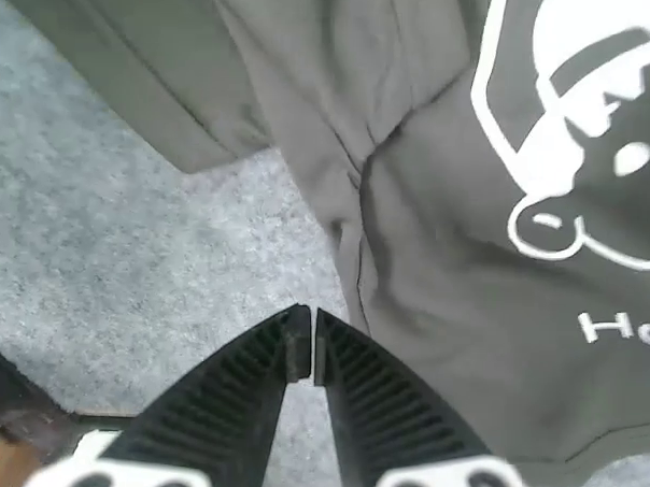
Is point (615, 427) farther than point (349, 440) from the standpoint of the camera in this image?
Yes

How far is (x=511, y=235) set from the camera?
0.183 m

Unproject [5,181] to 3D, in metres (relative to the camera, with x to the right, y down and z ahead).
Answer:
(-0.122, -0.024, 0.190)

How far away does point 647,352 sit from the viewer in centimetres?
20.7

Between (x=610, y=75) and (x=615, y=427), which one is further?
(x=615, y=427)

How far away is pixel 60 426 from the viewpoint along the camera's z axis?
257 millimetres

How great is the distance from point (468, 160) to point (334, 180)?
49 millimetres

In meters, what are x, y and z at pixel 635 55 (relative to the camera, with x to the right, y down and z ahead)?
(0.095, -0.058, 0.146)

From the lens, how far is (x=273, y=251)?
19.6 cm

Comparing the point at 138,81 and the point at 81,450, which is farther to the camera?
the point at 81,450

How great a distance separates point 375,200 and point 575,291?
3.58 inches

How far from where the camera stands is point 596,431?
233 millimetres

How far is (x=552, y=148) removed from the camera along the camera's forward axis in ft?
0.537

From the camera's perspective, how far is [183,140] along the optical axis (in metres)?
0.175

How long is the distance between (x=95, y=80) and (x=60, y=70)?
0.012 metres

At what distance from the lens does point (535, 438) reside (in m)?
0.239

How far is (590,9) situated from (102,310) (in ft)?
0.712

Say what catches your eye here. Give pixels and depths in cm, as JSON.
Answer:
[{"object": "olive shirt", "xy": [440, 229], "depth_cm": 18.5}]
